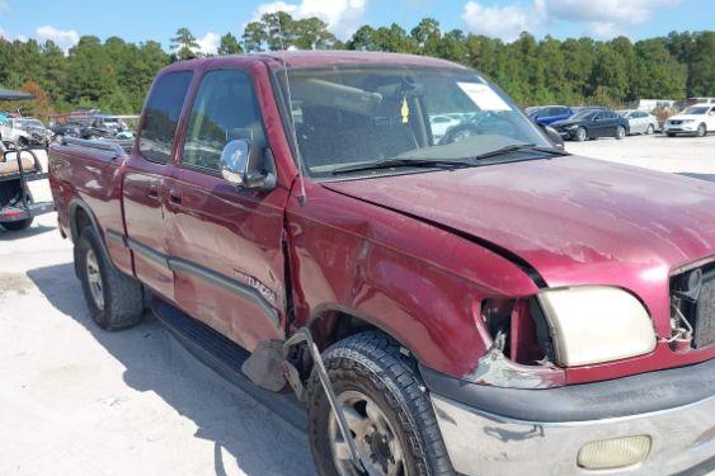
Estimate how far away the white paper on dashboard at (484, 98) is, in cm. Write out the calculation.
Edge pixels: (456, 82), (511, 108)
Real size ~ 35.5 cm
Size in pixels = sqrt((511 - 456)**2 + (108 - 82)**2) = 61 px
Focal length ~ 670 px
Distance = focal length * real size / size in pixels = 670 * 35.5 / 61 = 389.9 cm
